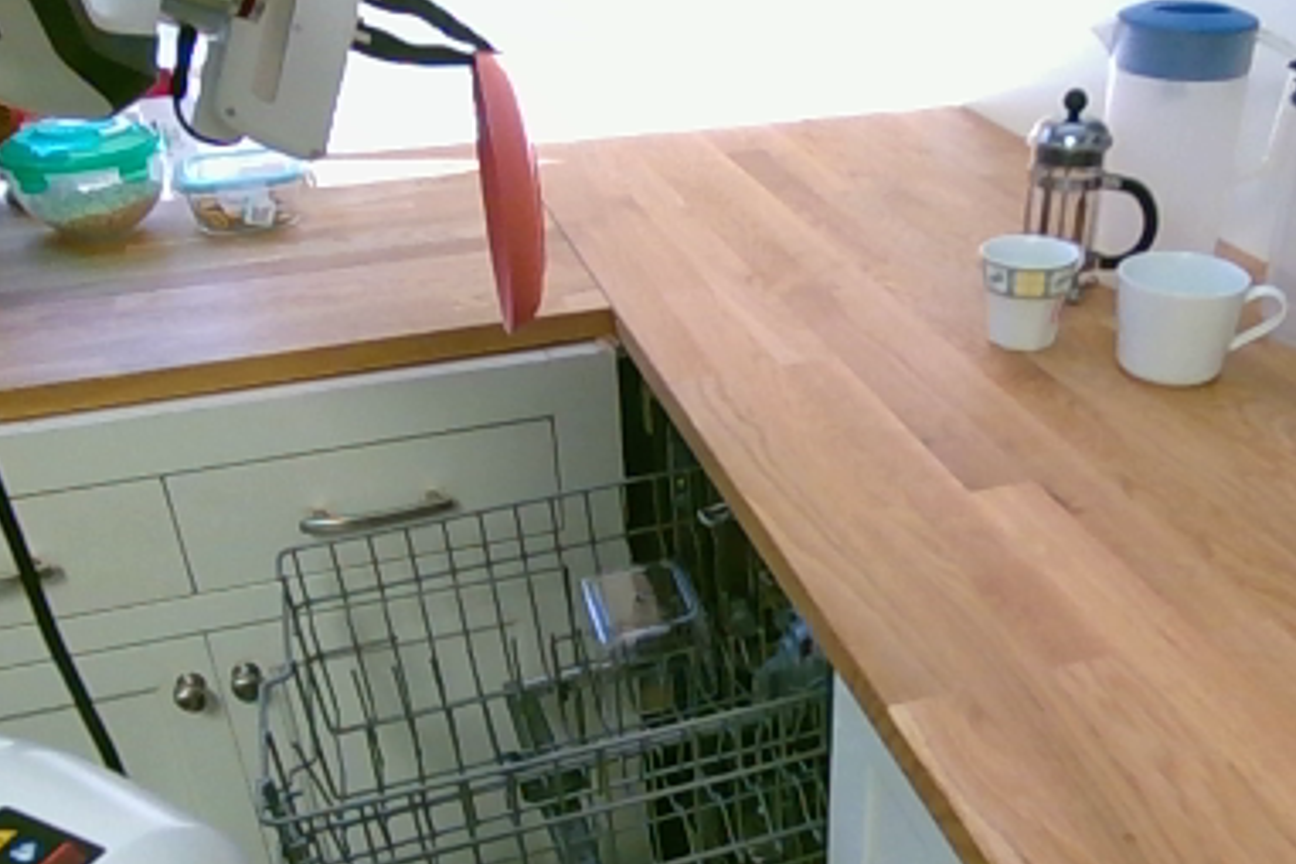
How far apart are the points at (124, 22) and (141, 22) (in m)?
0.01
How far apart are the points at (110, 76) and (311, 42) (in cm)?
19.8
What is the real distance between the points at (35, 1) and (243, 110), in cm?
25.3
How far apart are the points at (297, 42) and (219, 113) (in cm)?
6.6
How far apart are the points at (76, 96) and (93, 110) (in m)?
0.01
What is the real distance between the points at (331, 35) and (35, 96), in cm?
22.2
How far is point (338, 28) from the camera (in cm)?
83.0
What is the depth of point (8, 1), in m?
0.57
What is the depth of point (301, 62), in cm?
82.6
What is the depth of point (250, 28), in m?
0.80
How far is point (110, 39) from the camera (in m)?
0.64
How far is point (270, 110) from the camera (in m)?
0.83
